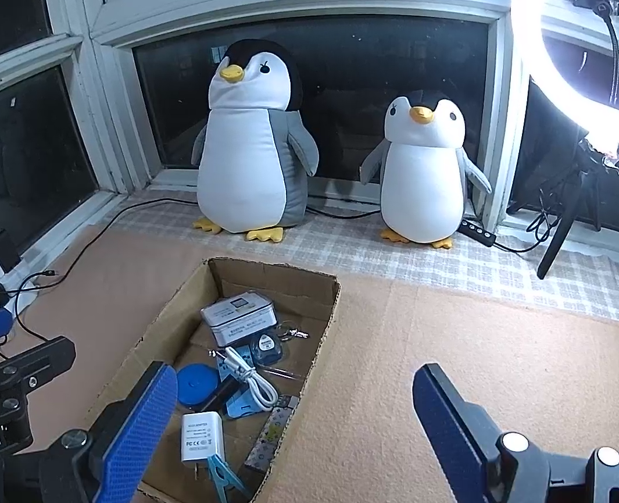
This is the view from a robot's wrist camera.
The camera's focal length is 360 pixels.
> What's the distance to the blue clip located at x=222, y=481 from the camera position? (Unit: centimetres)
about 23.5 cm
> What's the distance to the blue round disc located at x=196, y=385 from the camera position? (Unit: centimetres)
about 32.5 cm
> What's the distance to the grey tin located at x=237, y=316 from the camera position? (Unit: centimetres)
about 34.3 cm
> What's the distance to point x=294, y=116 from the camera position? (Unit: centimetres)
about 49.8 cm
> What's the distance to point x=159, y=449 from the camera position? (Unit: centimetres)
about 28.0 cm
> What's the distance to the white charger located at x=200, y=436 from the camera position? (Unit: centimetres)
about 26.8 cm
